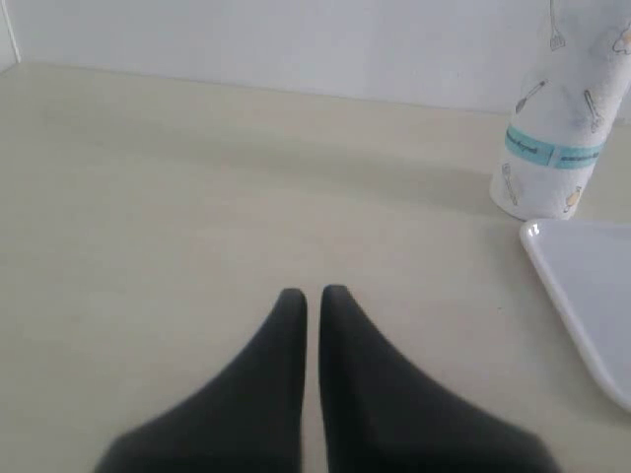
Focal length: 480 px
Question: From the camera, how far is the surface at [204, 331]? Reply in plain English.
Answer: 307 mm.

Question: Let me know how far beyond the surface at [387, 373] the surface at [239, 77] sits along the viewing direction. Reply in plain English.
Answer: 556 mm, approximately.

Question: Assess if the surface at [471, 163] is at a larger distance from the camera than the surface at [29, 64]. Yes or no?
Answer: no

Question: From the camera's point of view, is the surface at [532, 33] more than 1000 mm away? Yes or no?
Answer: no

